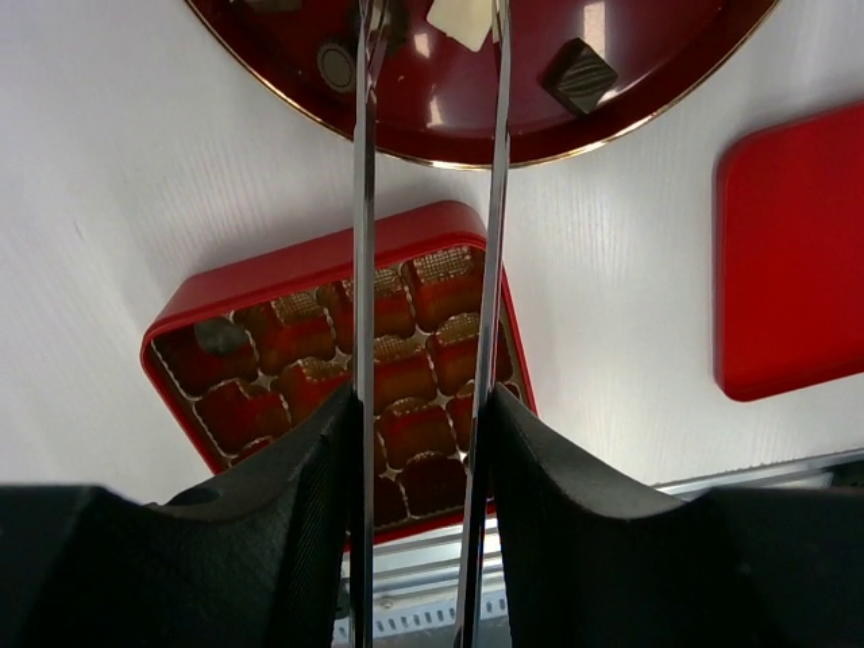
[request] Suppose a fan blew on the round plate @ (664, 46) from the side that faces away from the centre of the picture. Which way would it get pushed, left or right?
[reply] Left.
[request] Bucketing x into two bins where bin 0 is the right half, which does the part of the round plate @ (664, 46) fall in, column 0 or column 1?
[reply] Column 0.
